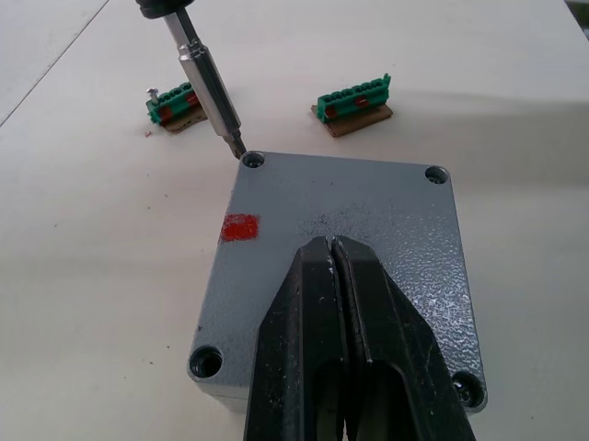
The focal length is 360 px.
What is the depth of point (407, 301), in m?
0.069
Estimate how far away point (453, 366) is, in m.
0.081
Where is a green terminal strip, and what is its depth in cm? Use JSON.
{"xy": [172, 105], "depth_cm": 18.9}
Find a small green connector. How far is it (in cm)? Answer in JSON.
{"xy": [366, 96], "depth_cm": 19.4}
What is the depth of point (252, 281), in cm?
8.5
